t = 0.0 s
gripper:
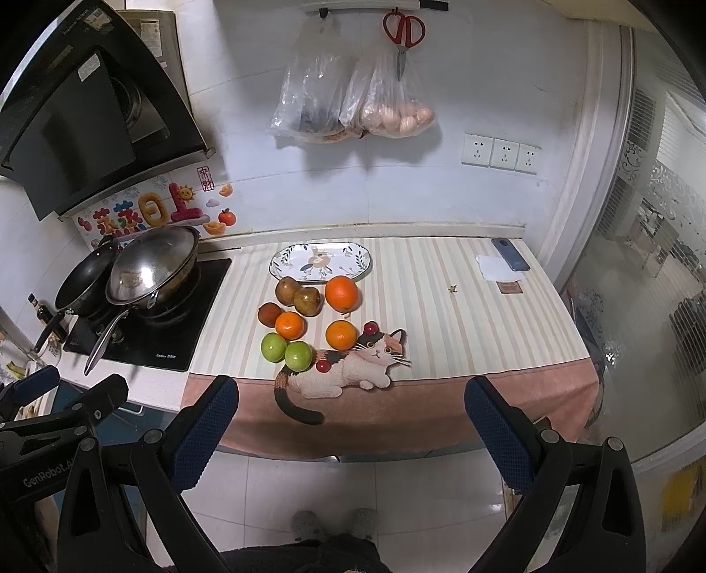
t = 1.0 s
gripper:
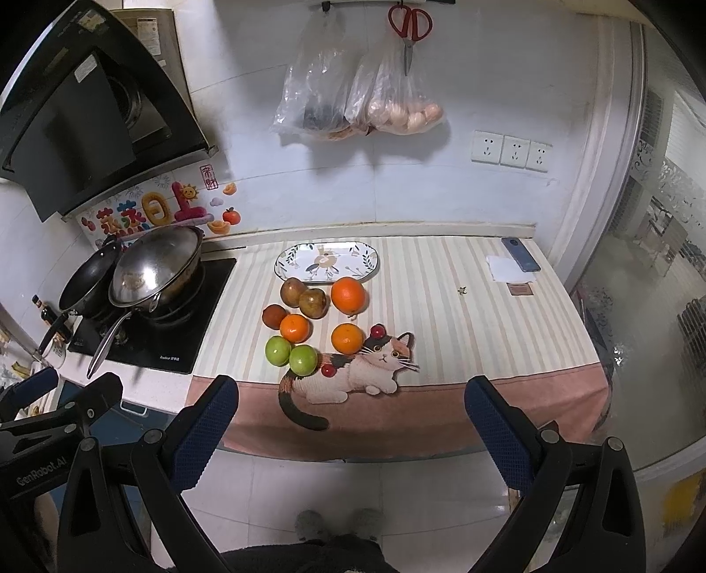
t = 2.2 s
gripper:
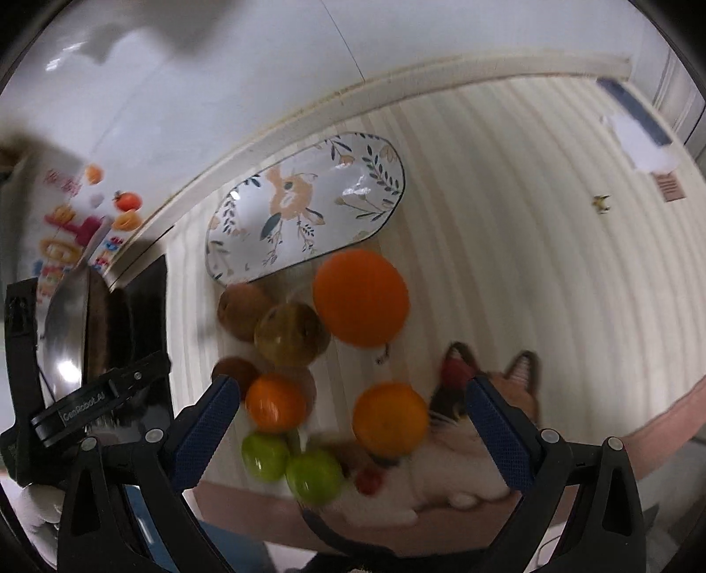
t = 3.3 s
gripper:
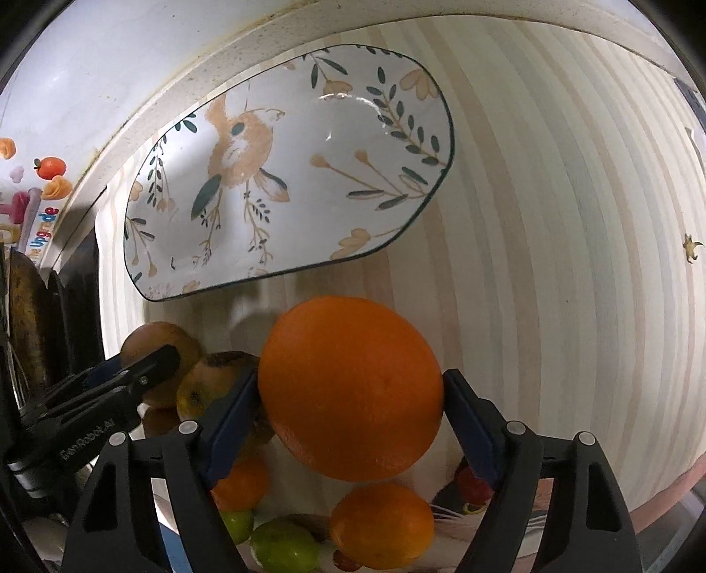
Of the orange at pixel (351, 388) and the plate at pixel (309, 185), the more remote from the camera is the plate.
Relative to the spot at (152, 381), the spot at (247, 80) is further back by 3 cm.
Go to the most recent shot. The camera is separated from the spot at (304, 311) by 10 cm.
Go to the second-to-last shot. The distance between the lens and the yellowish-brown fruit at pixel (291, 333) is 23 cm.
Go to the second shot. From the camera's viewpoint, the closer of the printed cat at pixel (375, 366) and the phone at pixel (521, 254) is the printed cat.
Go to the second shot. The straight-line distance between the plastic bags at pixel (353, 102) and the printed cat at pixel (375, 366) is 54 cm.
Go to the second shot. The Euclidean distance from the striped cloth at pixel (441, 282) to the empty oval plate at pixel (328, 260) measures 31 cm.
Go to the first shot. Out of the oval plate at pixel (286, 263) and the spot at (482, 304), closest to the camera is the spot at (482, 304).
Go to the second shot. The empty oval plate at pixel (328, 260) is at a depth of 75 cm.
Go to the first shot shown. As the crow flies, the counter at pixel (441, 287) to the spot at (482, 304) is 12 cm.
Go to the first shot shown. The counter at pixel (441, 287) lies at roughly 68 cm from the camera.
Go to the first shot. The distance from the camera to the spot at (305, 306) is 61 cm.
